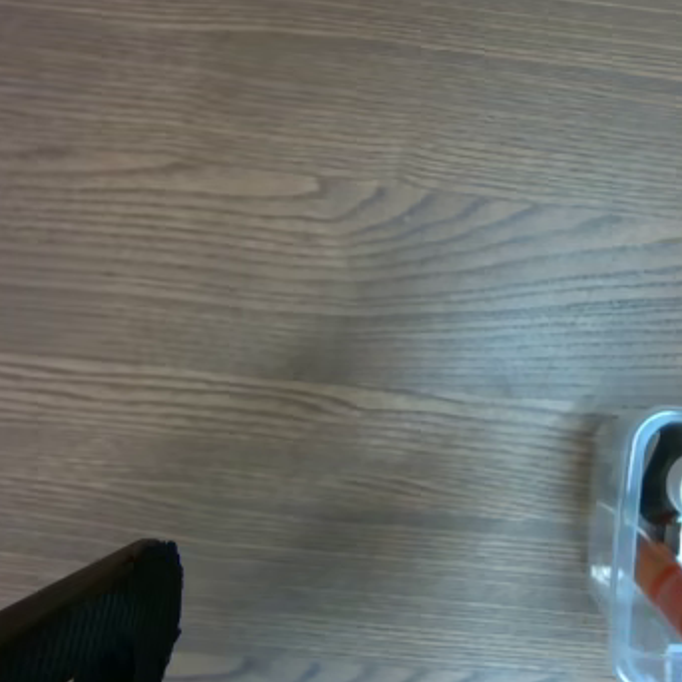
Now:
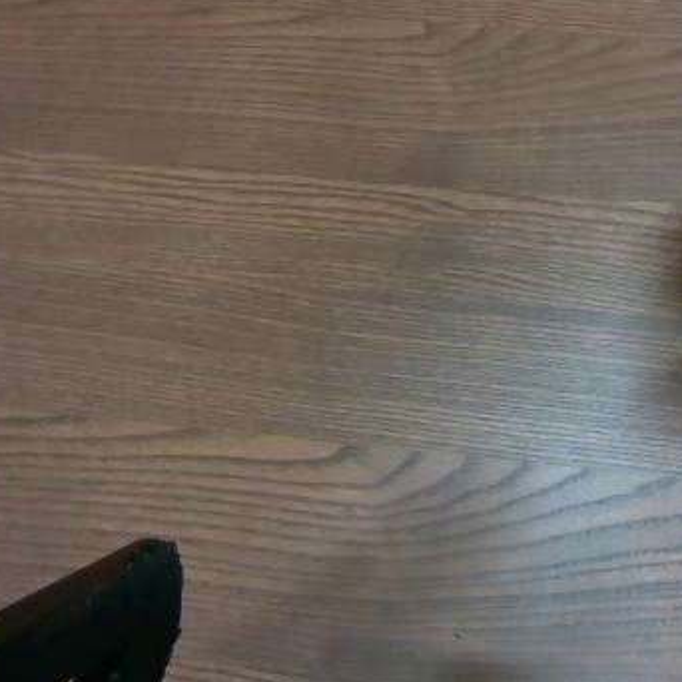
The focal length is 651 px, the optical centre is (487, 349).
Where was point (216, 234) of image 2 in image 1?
[95, 436]
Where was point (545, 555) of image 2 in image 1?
out of view
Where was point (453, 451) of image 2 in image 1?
[351, 661]
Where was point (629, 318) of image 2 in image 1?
[525, 524]
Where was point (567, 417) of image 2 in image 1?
[461, 625]
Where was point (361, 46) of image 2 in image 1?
[245, 207]
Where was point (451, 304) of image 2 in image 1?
[349, 513]
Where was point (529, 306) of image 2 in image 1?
[427, 514]
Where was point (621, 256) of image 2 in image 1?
[520, 459]
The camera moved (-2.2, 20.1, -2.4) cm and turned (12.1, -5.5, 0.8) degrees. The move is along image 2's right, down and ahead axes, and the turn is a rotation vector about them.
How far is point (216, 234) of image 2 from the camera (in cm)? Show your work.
Same point in image 1: (95, 436)
Lens distortion: small
With the camera's turn undone = (95, 436) rotated by (-12.1, 5.5, -0.8) degrees = (161, 579)
Parallax in y = 579 - 234 = 345 px
Pixels from centre = 579 - 349 = 230 px
Depth = (focal length * move down - pixels from centre * move ahead) / parallax = (651 * 20.1 - 230 * (-2.4)) / 345 = (13085.1 - (-552)) / 345 = 13637.1 / 345 = 39.5 cm
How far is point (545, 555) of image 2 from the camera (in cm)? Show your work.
Same point in image 1: out of view, so can't triangulate
Depth by eye: about 34.4 cm
